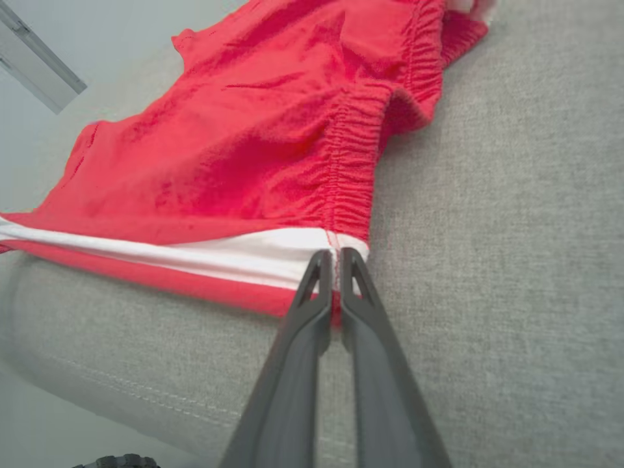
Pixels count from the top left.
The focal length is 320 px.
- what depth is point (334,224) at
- 13.2cm
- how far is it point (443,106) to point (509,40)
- 5.0cm
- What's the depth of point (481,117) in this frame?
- 14.2cm
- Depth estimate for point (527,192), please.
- 11.7cm
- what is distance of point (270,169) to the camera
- 16.6cm
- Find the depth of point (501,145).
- 13.1cm
